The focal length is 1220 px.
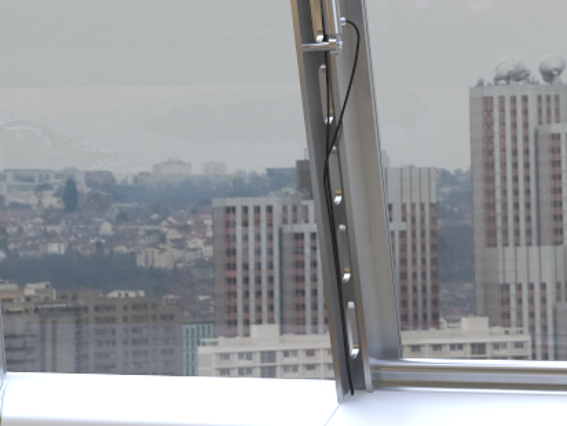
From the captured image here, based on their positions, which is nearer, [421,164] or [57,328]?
[421,164]

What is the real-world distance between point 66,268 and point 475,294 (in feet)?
5.67

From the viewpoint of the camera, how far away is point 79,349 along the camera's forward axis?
17.1 ft

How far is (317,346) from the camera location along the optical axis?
479cm

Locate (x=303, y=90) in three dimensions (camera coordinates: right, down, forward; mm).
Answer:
(69, -421, 4181)

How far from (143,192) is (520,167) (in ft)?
4.97

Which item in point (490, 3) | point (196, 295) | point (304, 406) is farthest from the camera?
point (196, 295)

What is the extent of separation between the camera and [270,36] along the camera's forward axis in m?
4.52

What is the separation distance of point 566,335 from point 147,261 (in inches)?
66.3

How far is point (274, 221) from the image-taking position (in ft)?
15.5

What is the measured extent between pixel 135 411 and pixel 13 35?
62.2 inches

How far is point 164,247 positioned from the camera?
194 inches

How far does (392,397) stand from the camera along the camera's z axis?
4433 mm

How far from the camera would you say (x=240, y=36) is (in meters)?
4.56

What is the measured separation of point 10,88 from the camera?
498 centimetres

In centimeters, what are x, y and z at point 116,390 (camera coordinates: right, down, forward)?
(-66, 70, 484)

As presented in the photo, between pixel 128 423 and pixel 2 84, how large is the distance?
1.49m

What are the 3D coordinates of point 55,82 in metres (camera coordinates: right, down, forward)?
(-0.91, -0.53, 4.90)

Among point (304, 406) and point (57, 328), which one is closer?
point (304, 406)

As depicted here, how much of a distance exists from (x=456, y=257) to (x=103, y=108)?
1.51 metres

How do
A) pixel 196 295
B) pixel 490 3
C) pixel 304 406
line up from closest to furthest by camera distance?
pixel 490 3 → pixel 304 406 → pixel 196 295

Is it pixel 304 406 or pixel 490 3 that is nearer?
pixel 490 3

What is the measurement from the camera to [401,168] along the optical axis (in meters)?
4.47
